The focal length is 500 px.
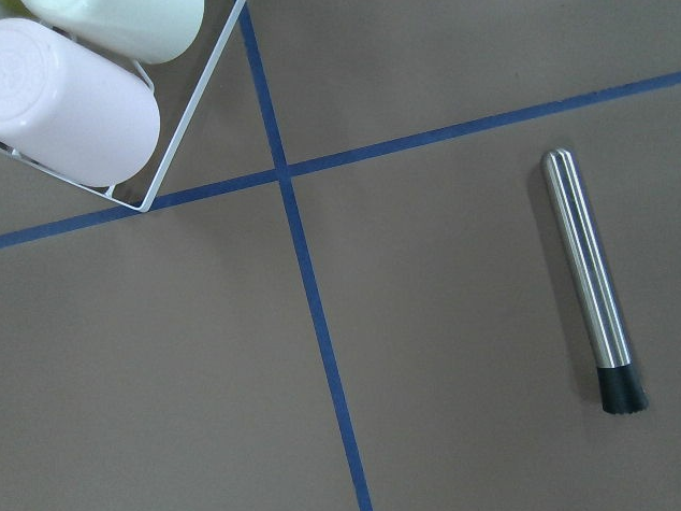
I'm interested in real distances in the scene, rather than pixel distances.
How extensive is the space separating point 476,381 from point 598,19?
0.32 m

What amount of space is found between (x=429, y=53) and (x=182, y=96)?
0.664 feet

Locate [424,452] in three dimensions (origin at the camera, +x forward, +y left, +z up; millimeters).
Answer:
(392, -66, -155)

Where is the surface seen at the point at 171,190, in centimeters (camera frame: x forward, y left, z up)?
(39.5, 13.3, 5.1)

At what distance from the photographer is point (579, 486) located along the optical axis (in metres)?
0.40

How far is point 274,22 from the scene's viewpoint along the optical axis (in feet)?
1.33

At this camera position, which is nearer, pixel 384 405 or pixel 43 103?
pixel 43 103

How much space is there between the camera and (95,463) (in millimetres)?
381

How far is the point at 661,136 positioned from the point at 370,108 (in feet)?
0.80

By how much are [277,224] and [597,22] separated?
316 mm

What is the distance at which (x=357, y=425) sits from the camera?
1.282ft

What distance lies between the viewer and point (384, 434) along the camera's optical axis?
0.39 m

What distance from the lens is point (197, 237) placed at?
39.4 cm

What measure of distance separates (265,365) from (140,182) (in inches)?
6.82

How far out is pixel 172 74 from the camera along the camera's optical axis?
39.8cm

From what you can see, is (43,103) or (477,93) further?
(477,93)

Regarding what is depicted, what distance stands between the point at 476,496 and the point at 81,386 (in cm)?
31.9

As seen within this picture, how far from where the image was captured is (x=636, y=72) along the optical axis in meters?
0.42

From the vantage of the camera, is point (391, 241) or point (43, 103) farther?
point (391, 241)

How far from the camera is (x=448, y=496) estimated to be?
1.282 ft

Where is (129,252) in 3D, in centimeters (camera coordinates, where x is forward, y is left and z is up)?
(39.1, 16.5, 0.2)
